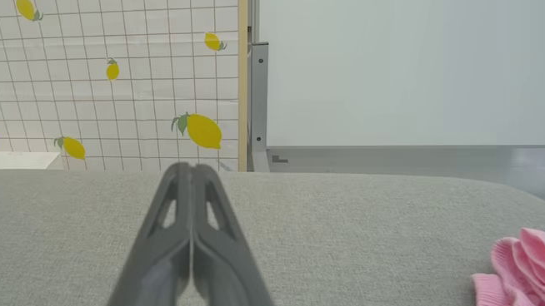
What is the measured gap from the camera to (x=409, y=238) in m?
0.373

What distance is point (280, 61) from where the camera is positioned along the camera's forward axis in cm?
102.5

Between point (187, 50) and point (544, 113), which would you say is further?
point (544, 113)

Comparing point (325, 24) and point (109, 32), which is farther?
point (325, 24)

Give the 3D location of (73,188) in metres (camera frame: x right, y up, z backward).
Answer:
(-0.211, -0.039, -0.415)

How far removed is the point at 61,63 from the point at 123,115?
7.26 inches

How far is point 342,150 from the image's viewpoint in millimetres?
1150

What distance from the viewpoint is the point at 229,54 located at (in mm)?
863

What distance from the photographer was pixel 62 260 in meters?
0.304

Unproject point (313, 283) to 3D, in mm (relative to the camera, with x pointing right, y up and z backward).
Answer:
(28, -93, -312)

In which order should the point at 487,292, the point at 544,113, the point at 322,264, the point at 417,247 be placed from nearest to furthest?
the point at 487,292
the point at 322,264
the point at 417,247
the point at 544,113

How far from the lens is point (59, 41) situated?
0.827 meters

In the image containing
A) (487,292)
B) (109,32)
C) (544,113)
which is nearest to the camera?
(487,292)

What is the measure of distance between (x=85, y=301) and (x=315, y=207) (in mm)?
222

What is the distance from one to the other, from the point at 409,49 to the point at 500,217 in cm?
69.5

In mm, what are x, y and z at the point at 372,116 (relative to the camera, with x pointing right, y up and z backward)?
(242, 92, -1109)

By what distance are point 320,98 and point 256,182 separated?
0.663 metres

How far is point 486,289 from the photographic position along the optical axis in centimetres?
30.0

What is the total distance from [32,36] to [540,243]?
0.913 meters

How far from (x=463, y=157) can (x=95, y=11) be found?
97.5cm

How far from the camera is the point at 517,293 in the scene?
0.923ft

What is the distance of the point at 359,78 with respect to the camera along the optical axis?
1.062 meters
